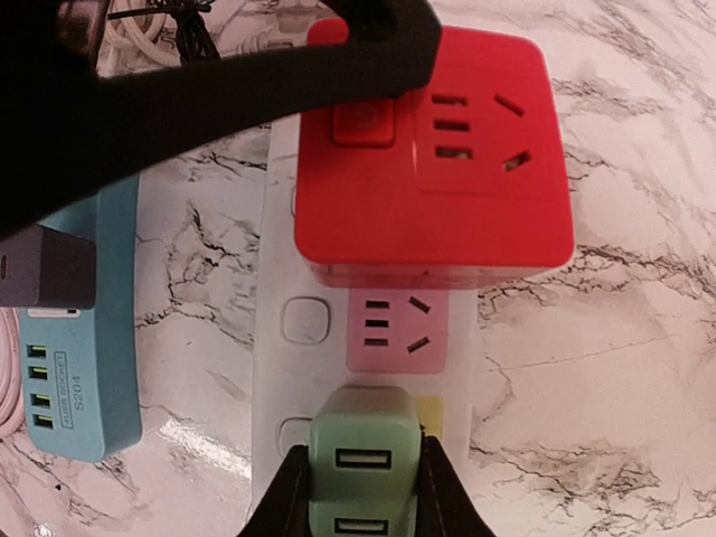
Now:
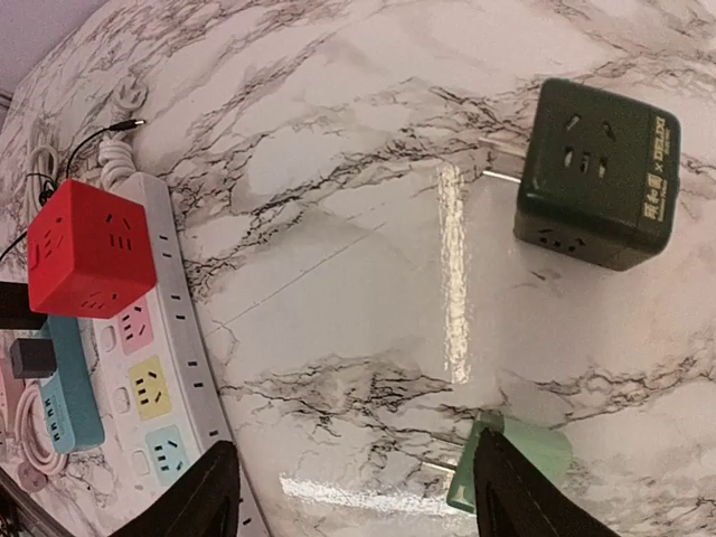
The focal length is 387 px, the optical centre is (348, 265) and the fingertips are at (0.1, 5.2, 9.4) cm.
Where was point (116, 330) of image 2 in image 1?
[343, 317]
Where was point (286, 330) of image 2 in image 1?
[574, 403]
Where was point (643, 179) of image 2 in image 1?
out of view
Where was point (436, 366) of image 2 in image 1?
[660, 466]
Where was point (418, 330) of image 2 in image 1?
[663, 435]
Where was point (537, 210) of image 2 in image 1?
out of view
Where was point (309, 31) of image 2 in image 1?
[648, 84]
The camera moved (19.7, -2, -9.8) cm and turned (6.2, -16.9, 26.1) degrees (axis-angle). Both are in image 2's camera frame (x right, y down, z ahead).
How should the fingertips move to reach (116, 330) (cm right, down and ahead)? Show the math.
In image 1: (343, 317)
Lens distortion: too large to triangulate
Estimated depth ~ 21.7 cm
Right of the camera ~ -15.0 cm
Down from the camera ~ 4.2 cm
Offset = (right, down, depth) - fingertips = (-15.0, 4.2, 21.7) - (0.1, 5.2, 9.4) = (-15.1, -1.0, 12.3) cm
Is that point where the fingertips would close? no
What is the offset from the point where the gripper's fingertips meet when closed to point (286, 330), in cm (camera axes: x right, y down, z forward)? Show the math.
In image 1: (574, 403)
Lens distortion: too large to triangulate
Estimated depth ~ 20.5 cm
Right of the camera = (x - centre x) * depth / focal length = (286 - 348) * 20.5 / 387 = -3.3 cm
Down from the camera = (y - centre y) * depth / focal length = (330 - 265) * 20.5 / 387 = 3.4 cm
Offset = (right, down, depth) - fingertips = (-3.3, 3.4, 20.5) - (0.1, 5.2, 9.4) = (-3.4, -1.8, 11.1) cm
Is that point where the fingertips would close? no
